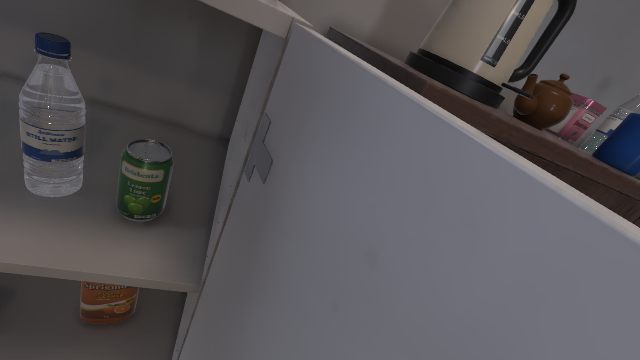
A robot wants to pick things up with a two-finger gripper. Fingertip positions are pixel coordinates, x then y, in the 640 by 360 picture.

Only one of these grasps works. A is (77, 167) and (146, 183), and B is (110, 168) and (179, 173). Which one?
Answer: B

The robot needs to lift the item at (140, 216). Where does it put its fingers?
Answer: [[110, 162], [180, 172]]

